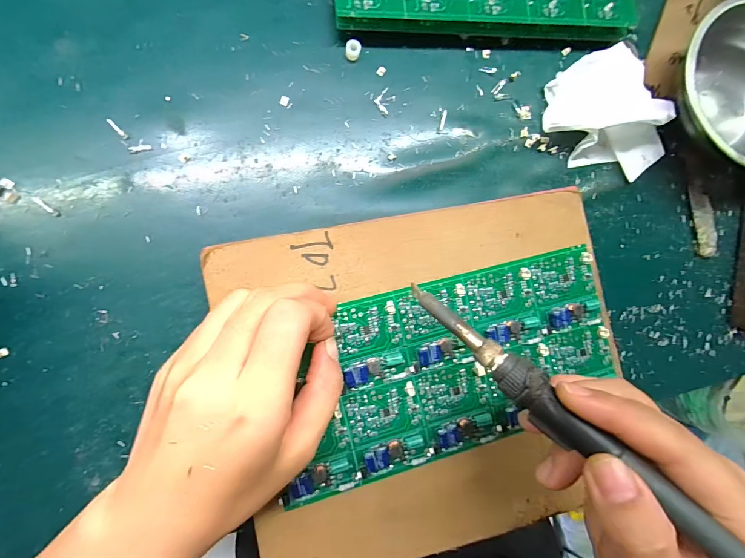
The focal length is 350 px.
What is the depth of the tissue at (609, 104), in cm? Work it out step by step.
Edge pixels: (557, 73), (636, 179)
Actual size ~ 9.9 cm
Size in the image = sqrt((636 - 557)**2 + (179 - 73)**2) = 132 px
Depth = focal length * actual size / size in the image = 350 * 9.9 / 132 = 26.2 cm
